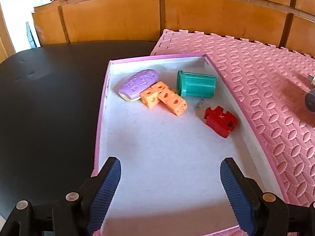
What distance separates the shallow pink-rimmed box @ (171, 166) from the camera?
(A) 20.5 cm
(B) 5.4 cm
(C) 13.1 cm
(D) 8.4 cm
A

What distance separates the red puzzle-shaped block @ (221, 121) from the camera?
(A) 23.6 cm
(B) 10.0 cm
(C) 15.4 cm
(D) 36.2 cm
A

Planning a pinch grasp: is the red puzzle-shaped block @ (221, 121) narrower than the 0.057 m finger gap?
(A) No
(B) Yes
B

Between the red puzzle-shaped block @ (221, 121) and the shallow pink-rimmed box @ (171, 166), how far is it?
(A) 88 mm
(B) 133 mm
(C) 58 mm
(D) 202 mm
A

